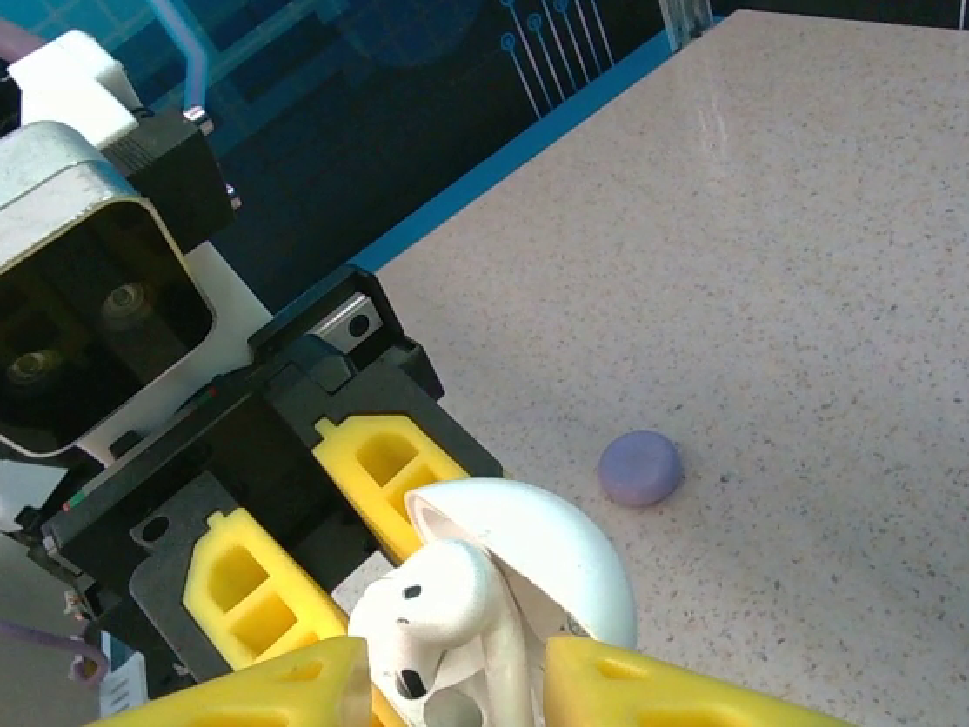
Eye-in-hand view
grip width for the purple blob (mm): 49
